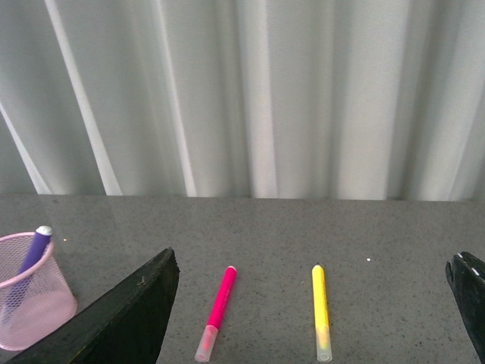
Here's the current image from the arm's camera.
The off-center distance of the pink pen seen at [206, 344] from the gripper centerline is 92 mm to the left.
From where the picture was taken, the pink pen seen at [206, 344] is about 363 mm away.
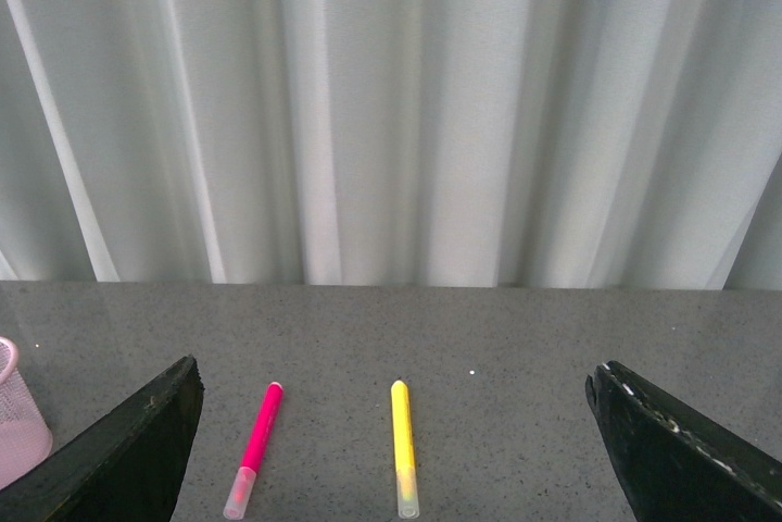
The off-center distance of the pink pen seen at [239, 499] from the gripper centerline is 94 mm to the left.
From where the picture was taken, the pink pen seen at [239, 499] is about 360 mm away.
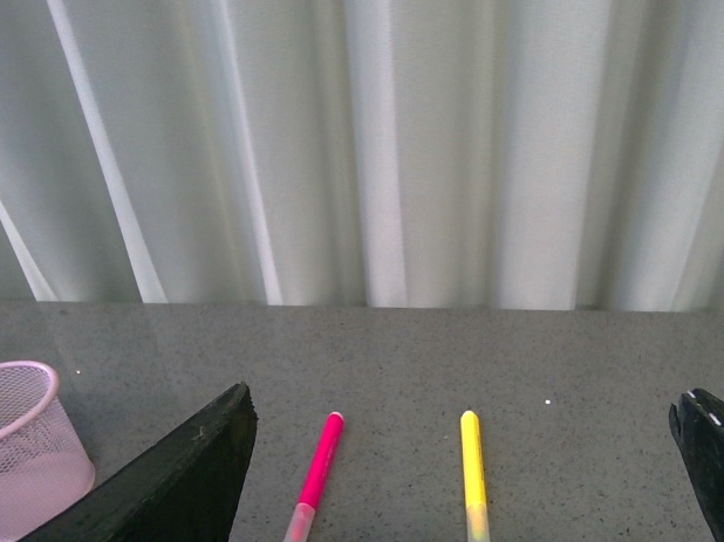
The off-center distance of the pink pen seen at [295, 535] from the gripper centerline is 94 mm to the left.
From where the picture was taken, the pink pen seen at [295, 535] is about 360 mm away.
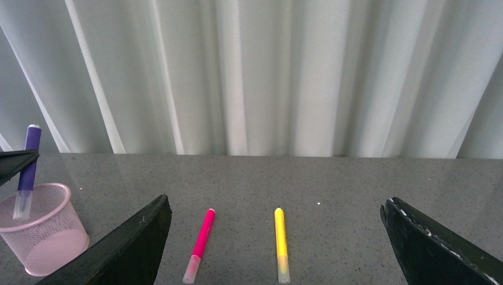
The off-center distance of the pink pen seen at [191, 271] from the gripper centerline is 94 mm to the left.
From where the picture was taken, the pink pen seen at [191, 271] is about 361 mm away.
